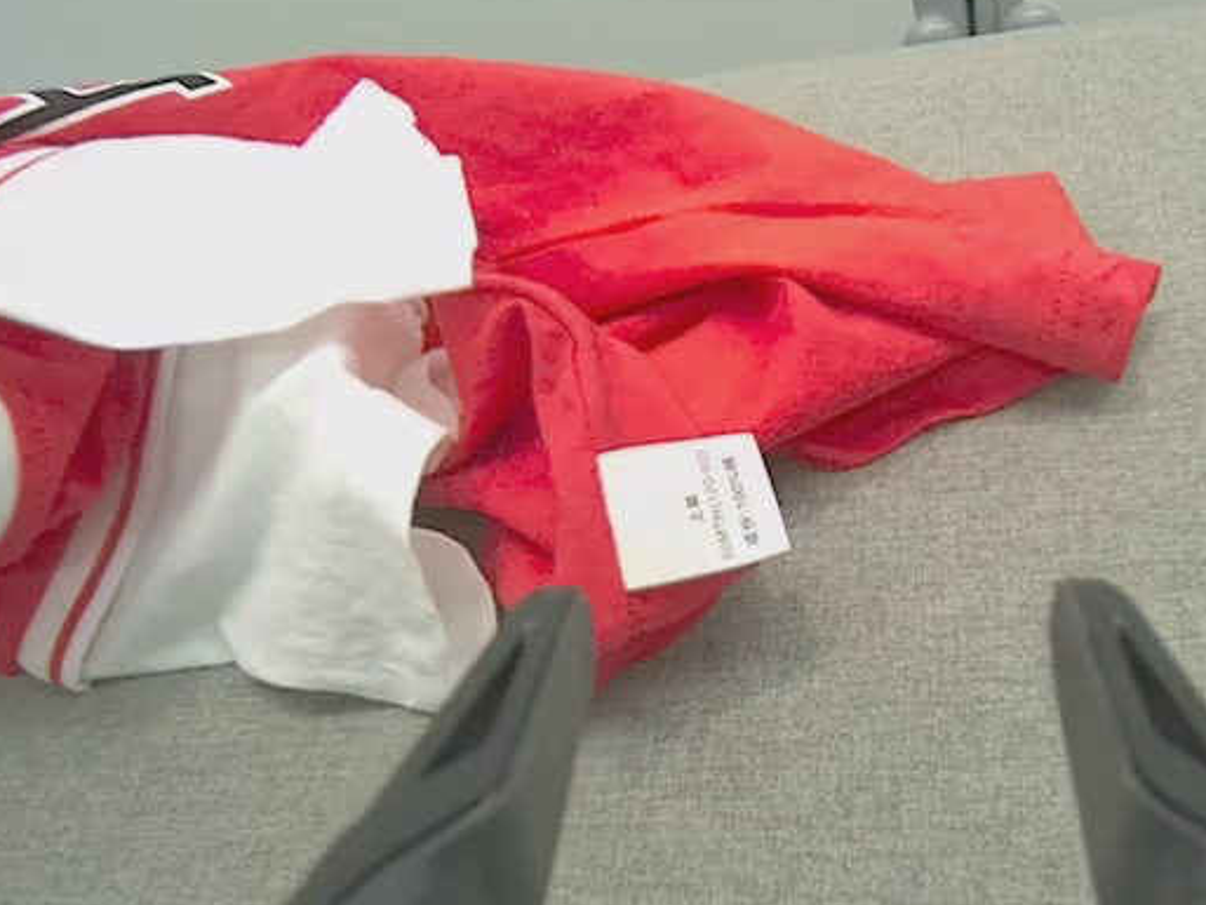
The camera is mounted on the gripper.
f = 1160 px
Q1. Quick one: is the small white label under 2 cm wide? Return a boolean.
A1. false

